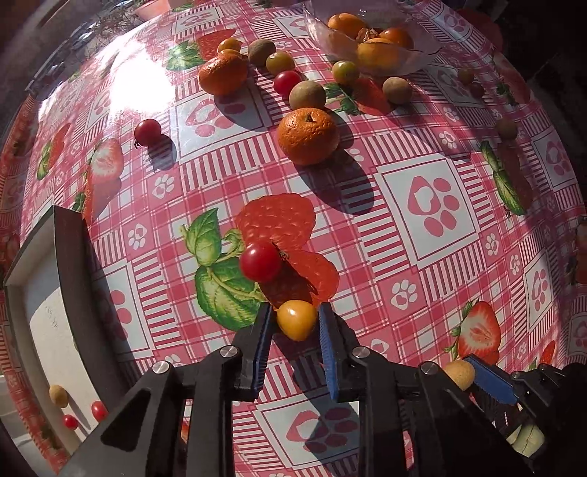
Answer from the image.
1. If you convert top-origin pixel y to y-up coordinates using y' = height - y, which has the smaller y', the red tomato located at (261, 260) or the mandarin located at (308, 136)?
the red tomato
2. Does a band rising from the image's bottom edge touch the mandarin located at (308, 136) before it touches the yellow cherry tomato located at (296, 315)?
no
